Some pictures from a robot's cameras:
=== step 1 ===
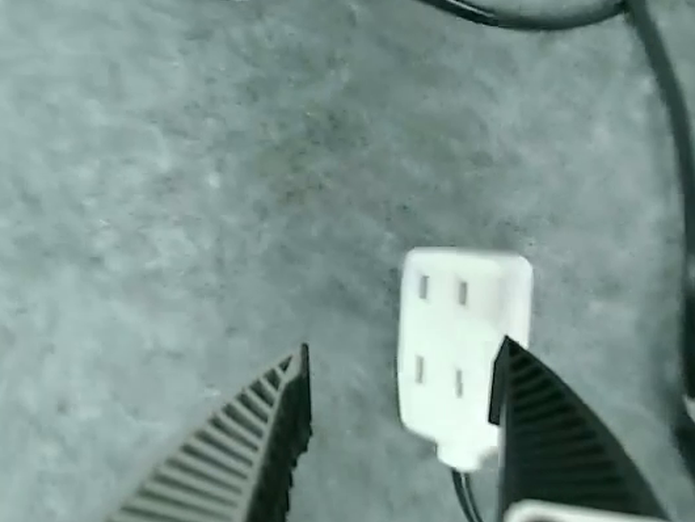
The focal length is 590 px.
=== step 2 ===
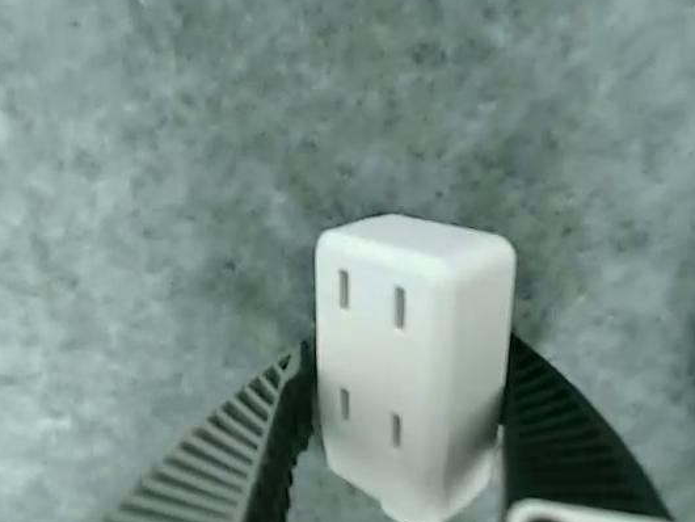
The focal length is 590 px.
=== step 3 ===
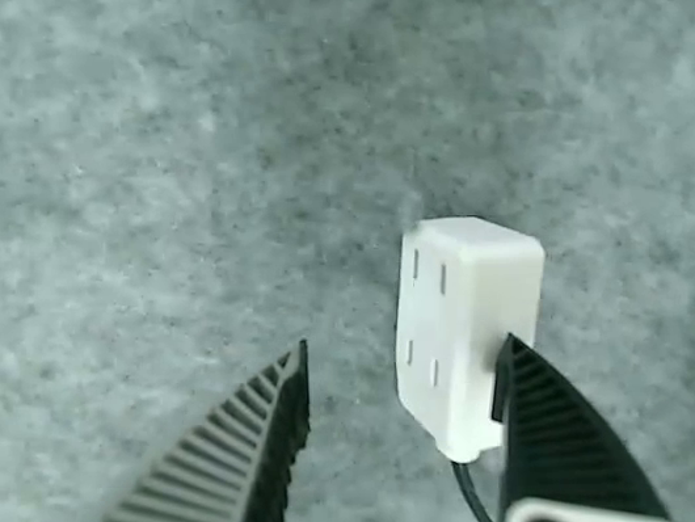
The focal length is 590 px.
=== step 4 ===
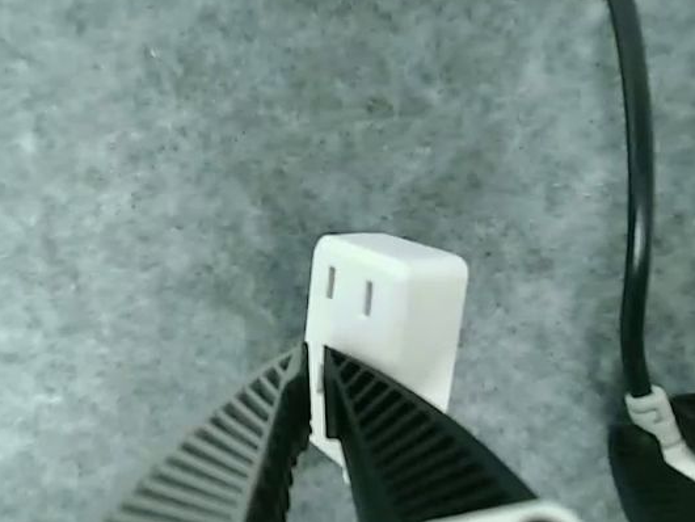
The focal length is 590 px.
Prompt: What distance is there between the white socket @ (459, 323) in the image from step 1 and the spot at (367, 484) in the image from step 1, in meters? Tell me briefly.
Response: The distance is about 0.055 meters.

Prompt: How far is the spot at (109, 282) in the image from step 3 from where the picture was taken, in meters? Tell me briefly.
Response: Depth: 0.143 meters.

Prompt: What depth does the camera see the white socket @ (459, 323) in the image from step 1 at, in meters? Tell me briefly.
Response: Estimated at 0.153 meters.

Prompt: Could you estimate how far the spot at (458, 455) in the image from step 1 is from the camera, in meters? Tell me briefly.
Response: The depth is 0.161 meters.

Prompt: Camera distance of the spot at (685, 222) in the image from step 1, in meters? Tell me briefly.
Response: The camera is 0.174 meters from the spot at (685, 222) in the image from step 1.

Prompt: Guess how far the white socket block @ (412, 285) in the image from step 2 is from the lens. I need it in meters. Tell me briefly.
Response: Estimated at 0.088 meters.

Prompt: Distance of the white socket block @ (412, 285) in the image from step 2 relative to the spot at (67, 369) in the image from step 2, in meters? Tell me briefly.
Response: Roughly 0.073 meters.

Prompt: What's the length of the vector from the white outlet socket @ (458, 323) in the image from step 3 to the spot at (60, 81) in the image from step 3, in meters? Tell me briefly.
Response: Around 0.101 meters, point to point.

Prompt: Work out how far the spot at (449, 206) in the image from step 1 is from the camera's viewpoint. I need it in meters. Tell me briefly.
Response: Roughly 0.168 meters.

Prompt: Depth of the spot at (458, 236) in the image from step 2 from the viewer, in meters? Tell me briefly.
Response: Depth: 0.096 meters.

